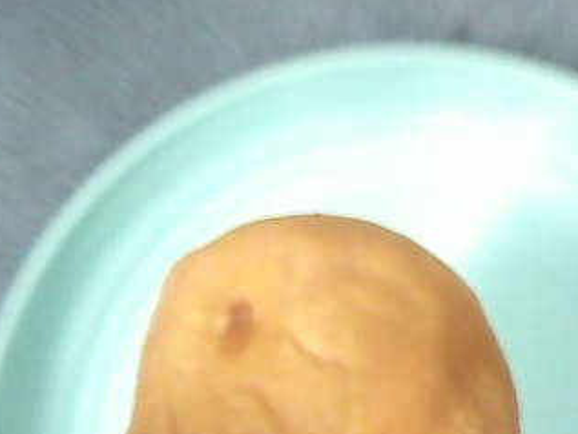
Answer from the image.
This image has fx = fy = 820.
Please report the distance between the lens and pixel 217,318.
Looking through the camera, pixel 217,318 is about 96 millimetres away.
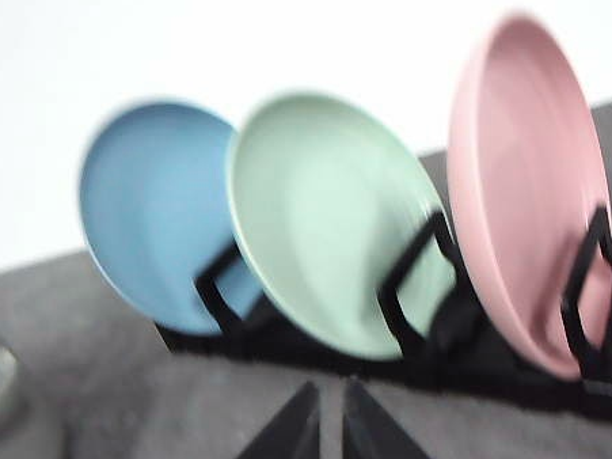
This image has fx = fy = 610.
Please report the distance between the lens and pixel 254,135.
Looking through the camera, pixel 254,135 is about 419 millimetres away.
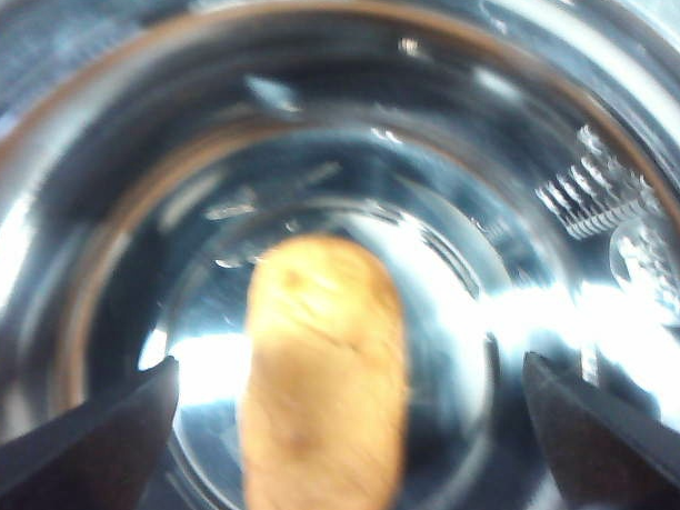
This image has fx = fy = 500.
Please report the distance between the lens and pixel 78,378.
Looking through the camera, pixel 78,378 is about 180 millimetres away.
